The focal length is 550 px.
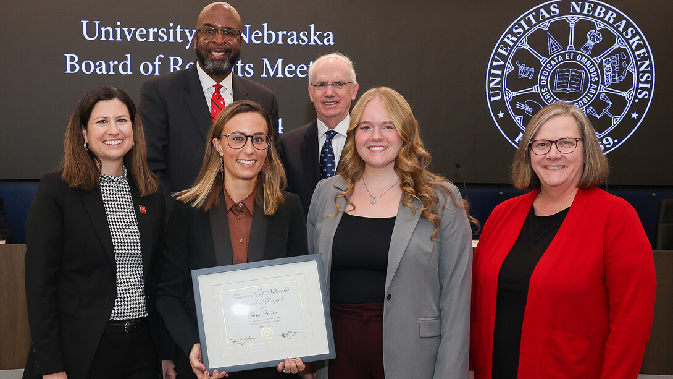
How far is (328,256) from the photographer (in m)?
2.21

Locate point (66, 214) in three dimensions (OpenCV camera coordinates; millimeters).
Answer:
(-1057, 99, 2170)

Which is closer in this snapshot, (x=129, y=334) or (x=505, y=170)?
(x=129, y=334)

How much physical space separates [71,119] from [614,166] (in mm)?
5281

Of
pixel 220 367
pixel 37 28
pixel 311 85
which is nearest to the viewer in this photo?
pixel 220 367

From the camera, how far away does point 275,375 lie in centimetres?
219

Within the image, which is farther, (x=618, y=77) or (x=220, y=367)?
(x=618, y=77)

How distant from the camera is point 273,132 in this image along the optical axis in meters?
2.47

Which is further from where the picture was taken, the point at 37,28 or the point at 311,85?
the point at 37,28

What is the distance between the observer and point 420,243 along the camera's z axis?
2.14m

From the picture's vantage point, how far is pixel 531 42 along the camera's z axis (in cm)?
559

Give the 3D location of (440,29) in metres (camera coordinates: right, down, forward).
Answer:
(1.05, -1.61, 5.59)

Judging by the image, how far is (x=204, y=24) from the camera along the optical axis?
11.5ft

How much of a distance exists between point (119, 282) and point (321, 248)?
824mm

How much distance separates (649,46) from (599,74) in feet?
1.99

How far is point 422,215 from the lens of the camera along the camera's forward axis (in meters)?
2.17

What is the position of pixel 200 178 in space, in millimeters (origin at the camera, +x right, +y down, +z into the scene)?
(-573, -44, 2334)

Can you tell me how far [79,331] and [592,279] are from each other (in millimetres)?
1984

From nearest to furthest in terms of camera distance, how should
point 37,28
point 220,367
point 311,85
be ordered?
point 220,367 < point 311,85 < point 37,28

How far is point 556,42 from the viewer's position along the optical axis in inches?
219

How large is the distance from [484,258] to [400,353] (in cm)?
62

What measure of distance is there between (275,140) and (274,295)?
1.24 metres

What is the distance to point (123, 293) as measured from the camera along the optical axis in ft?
7.30
